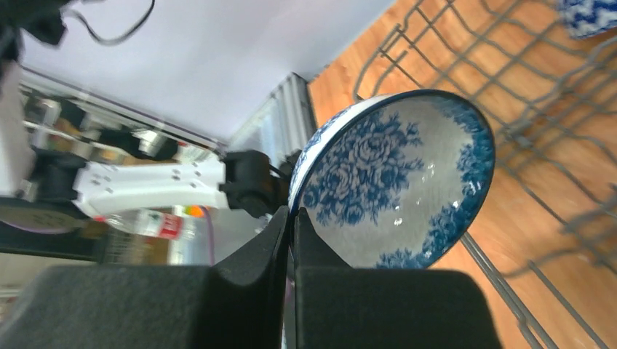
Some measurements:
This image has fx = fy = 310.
Input: How far apart, point to point, are the surface at column 486, row 259 and the blue floral bowl at column 396, row 182? I need it in cm. Roughly is fine. Leave out the unit.
Output: 20
Input: What is the distance between the camera and the blue floral bowl at column 396, row 182? I need it in cm. Roughly is fine. Leave out the unit.
Output: 18
Input: Camera-wise, the surface at column 185, row 134 or the surface at column 589, row 182, which is closer?
Output: surface at column 589, row 182
Input: Give the 3D distance separating the surface at column 493, row 93 and the surface at column 79, row 163. I need it in cm. Roughly is fine. Leave out the unit.
Output: 54
Input: So which is further, the surface at column 238, row 77 or the surface at column 62, row 179?
Output: surface at column 238, row 77
Input: Where along the depth axis is the surface at column 79, row 163, counting from the camera? I need it in cm. Roughly is fine. Leave out the unit.
Output: 43
Input: Give me the range from the camera to the surface at column 493, row 93. I need it in cm. Roughly is fine. Leave out the unit.
Output: 35
Input: Where along the depth axis is the surface at column 486, row 259, counting from the camera? I need it in cm. Roughly is fine. Leave out the unit.
Output: 31
